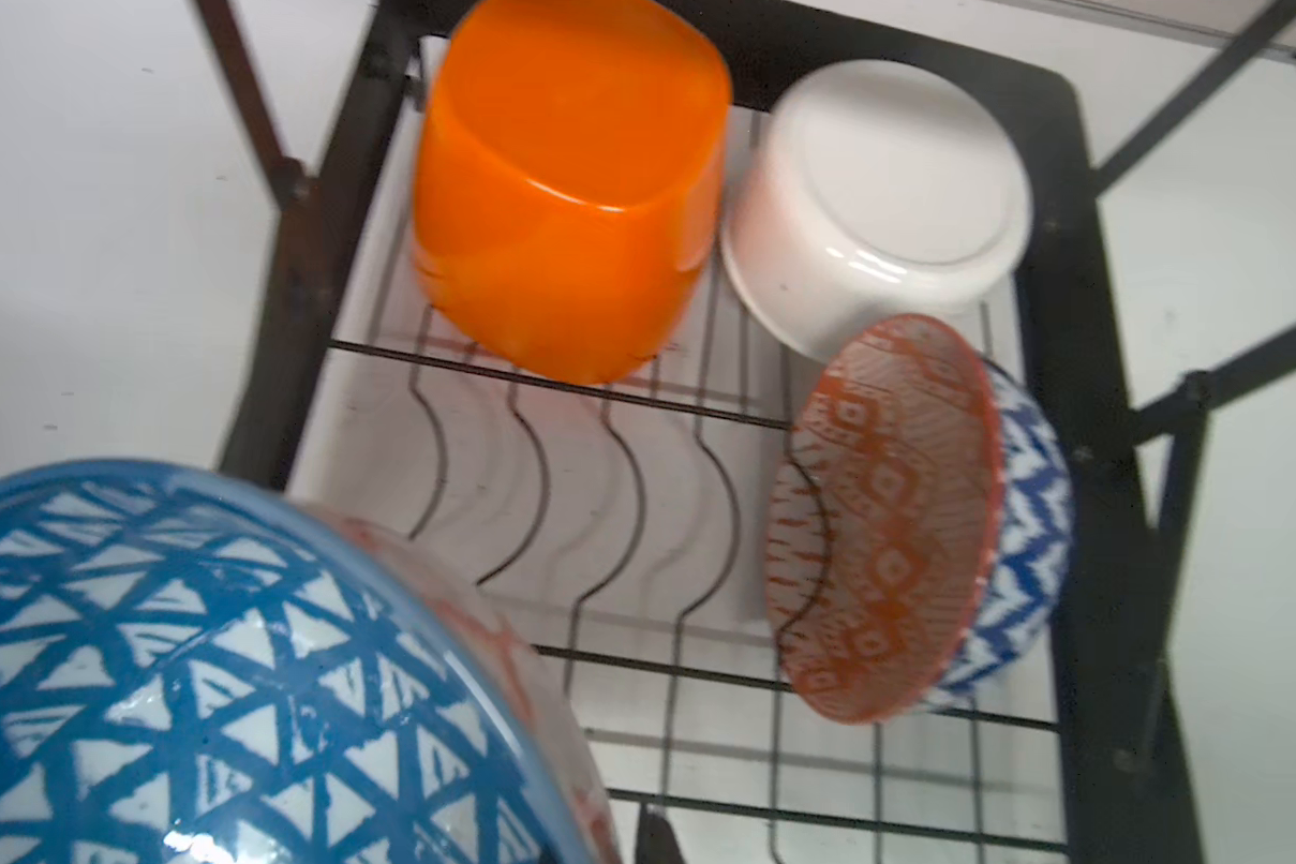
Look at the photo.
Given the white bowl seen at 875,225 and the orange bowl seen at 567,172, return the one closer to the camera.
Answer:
The orange bowl
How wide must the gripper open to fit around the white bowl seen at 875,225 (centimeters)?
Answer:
11.2 cm
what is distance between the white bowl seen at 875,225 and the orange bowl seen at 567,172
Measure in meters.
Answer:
0.112 m
